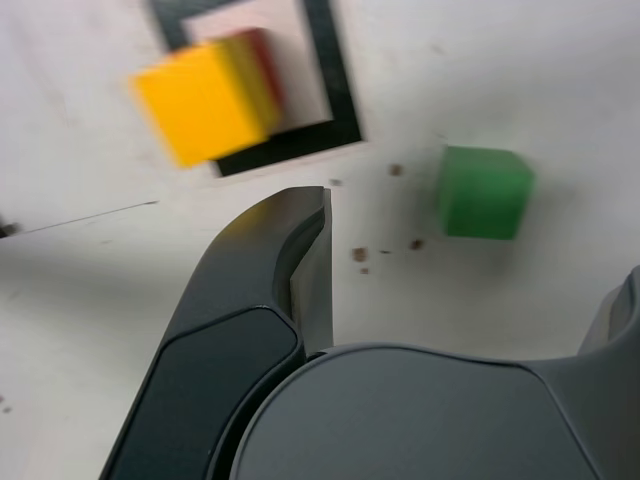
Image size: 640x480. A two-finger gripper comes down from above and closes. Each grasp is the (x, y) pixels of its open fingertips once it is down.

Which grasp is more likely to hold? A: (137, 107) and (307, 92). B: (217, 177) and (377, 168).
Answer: A

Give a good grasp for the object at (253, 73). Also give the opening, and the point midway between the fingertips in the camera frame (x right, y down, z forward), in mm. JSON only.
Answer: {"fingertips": [[166, 160], [280, 19]], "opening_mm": 86, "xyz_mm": [-45, -66, 178]}

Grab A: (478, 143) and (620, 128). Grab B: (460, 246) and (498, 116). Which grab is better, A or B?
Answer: B

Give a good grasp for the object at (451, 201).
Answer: [[410, 185], [537, 185]]

